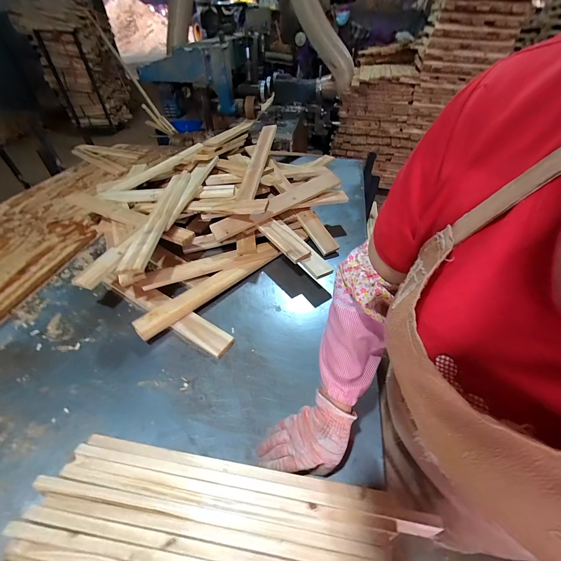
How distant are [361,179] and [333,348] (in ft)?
3.073

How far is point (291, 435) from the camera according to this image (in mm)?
440

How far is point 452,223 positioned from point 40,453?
711 mm

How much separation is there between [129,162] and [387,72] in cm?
145.0

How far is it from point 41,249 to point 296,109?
1.358 m

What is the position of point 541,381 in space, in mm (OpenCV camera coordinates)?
(168, 65, 170)

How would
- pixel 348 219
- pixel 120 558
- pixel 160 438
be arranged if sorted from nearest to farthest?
pixel 120 558
pixel 160 438
pixel 348 219

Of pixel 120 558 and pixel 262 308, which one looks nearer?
pixel 120 558

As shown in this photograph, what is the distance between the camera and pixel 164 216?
0.735 metres

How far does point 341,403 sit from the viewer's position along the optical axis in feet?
1.385

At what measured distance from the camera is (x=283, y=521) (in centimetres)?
37.0

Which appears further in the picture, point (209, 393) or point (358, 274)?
point (209, 393)

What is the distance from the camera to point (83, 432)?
1.627ft

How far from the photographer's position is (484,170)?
7.38 inches

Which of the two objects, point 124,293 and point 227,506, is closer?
point 227,506

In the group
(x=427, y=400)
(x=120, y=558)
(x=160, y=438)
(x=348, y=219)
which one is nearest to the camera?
(x=427, y=400)

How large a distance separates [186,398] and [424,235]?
1.722ft

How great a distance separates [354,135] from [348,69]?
2.017 feet

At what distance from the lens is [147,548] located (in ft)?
1.139

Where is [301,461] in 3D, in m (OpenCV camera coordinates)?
(0.033, 0.285, 0.416)

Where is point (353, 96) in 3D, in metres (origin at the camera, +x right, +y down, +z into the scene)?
(0.441, -1.114, 1.599)

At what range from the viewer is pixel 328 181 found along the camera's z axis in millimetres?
871

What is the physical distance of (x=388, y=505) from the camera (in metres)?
0.381
